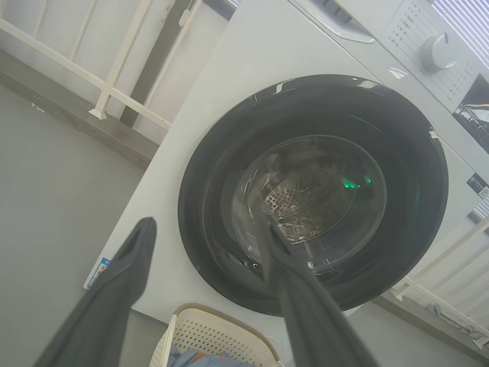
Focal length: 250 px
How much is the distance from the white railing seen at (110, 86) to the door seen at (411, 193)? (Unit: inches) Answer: 50.6 inches
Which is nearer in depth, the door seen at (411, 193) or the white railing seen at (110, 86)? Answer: the door
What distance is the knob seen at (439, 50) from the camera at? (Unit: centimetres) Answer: 36.2 centimetres
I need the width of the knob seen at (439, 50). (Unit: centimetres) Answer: 5.8 centimetres
